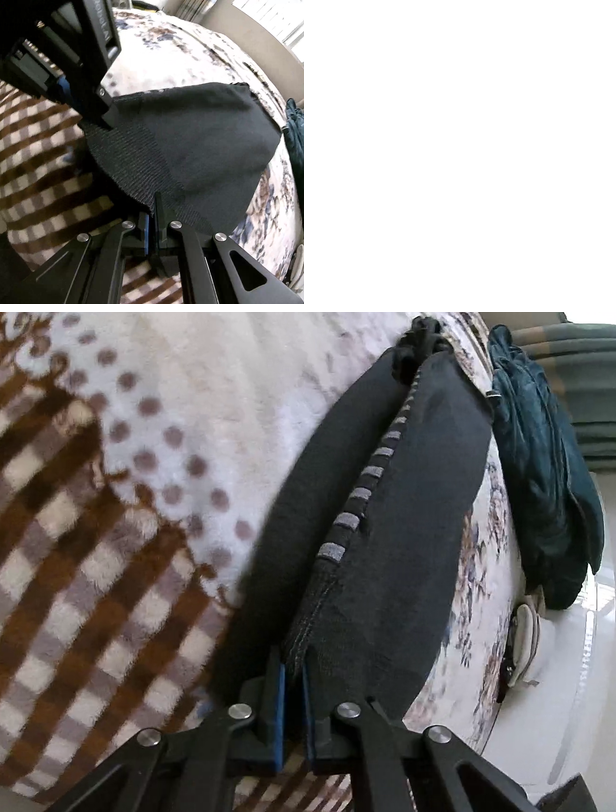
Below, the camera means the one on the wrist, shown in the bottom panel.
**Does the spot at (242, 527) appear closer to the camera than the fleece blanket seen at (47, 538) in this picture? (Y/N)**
N

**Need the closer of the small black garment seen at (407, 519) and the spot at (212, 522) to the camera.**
spot at (212, 522)

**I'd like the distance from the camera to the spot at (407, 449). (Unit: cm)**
25.9

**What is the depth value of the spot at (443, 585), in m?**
0.293

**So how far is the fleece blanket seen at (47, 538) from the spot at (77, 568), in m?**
0.020

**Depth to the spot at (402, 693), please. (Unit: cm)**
24.9

